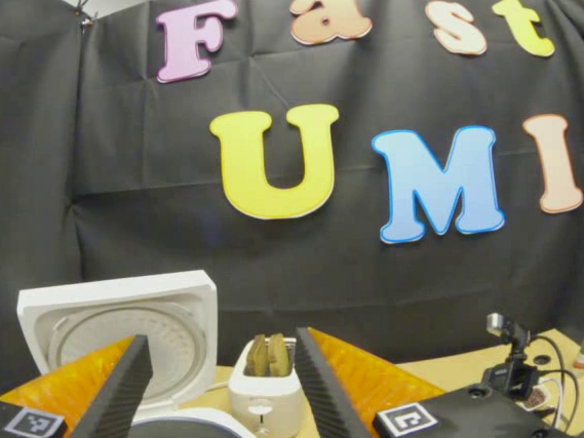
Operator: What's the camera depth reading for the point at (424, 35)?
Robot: The point at (424, 35) sits about 827 mm away.
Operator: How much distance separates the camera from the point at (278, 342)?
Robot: 648 mm, roughly.
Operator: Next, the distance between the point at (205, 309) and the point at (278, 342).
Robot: Close to 286 mm.
